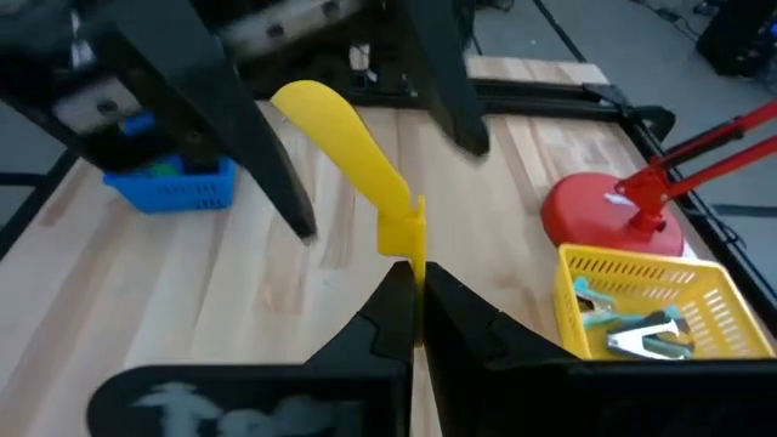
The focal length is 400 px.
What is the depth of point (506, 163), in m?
0.518
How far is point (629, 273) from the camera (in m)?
0.367
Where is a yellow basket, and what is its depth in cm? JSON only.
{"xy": [651, 283], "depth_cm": 37.3}
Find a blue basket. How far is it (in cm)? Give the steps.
Location: (203, 192)
Opposite edges: (125, 196), (233, 181)
Apparent size = √((233 - 125)² + (196 - 181)²) = 109 px
True size ≈ 10.1 cm
Distance = focal length × true size / apparent size = 400 × 10.1 / 109 = 37.1 cm
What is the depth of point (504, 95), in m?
0.605
